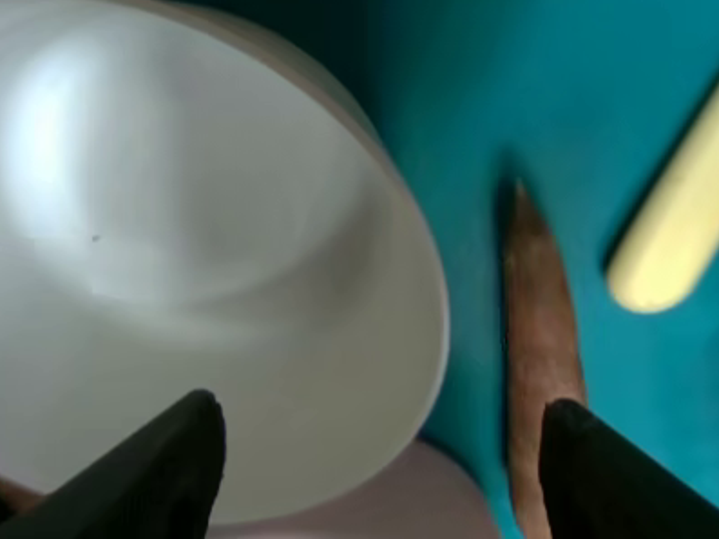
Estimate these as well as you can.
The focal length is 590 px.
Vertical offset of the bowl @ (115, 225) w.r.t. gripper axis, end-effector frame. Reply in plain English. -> Approximately 0.007m up.
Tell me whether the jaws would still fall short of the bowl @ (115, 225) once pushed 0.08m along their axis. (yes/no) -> no
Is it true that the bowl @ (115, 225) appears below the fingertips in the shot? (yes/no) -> No.
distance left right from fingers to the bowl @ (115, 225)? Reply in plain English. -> Around 0.064m to the left.
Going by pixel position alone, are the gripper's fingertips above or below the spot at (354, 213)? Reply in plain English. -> In the picture, the gripper's fingertips are below the spot at (354, 213).
